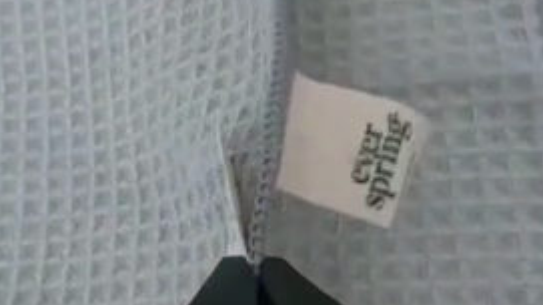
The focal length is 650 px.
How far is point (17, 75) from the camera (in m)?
0.199
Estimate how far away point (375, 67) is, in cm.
17.6
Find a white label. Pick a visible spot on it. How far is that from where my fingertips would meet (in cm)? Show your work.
Where the fingertips would meet: pixel (255, 291), depth ≈ 11.0 cm
White label: pixel (351, 159), depth ≈ 16.8 cm
Ahead = object depth − fingertip depth = 16.8 − 11.0 = 5.8 cm
Right of the fingertips ≈ 3.0 cm
Down from the fingertips ≈ -2.4 cm
Distance = √(ahead² + right² + down²) = √(5.8² + 3.0² + (-2.4)²) = 7.0 cm
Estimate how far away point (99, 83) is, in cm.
19.4
